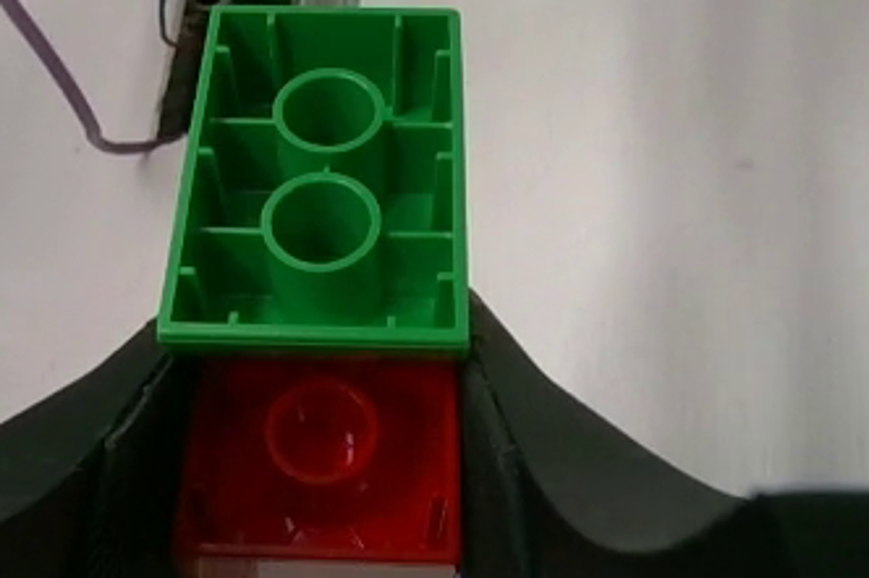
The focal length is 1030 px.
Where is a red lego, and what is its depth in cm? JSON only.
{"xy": [320, 464], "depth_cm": 11.3}
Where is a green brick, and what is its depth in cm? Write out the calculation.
Location: (320, 189)
Endpoints: (183, 178), (463, 182)
Apparent span = √((463 − 183)² + (182 − 178)²) = 280 px
Actual span ≈ 3.2 cm
Depth = focal length × actual span ÷ apparent span = 1030 × 3.2 ÷ 280 = 11.8 cm
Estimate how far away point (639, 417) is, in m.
0.35
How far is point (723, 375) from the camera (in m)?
0.34
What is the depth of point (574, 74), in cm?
42.4
